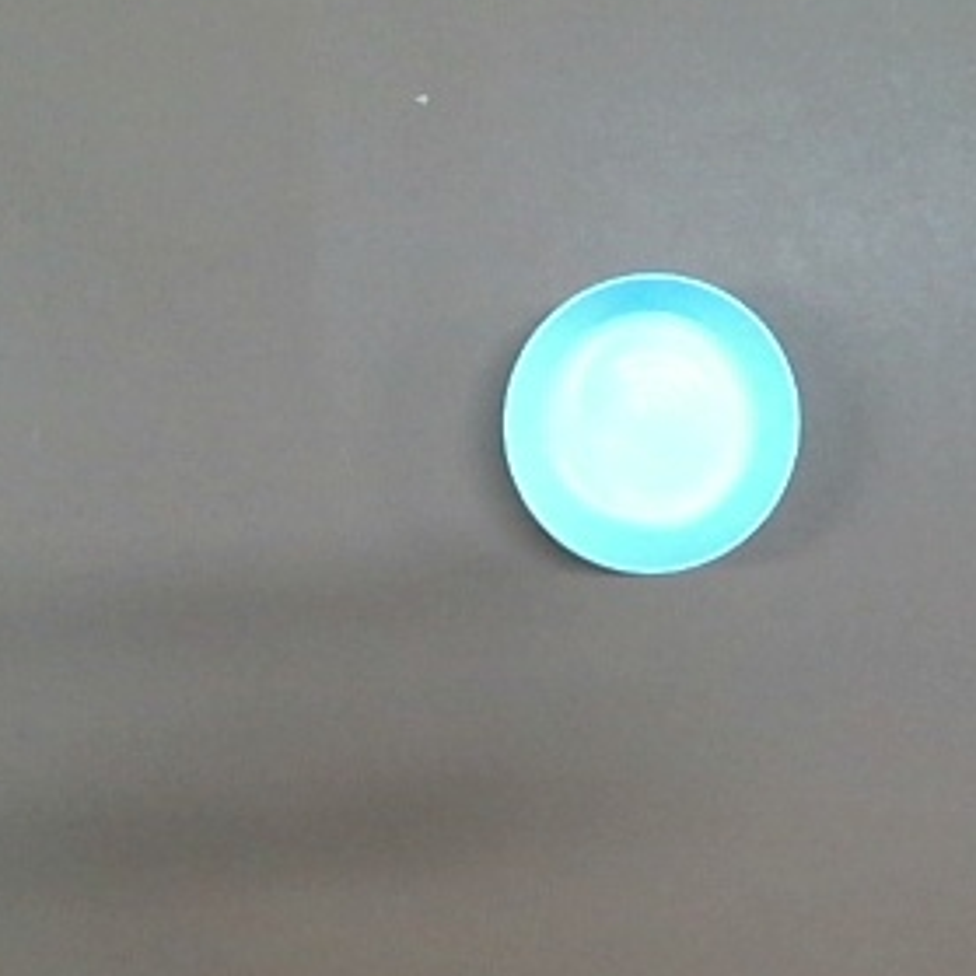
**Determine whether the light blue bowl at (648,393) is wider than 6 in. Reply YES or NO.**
NO

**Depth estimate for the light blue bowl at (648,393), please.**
23 in

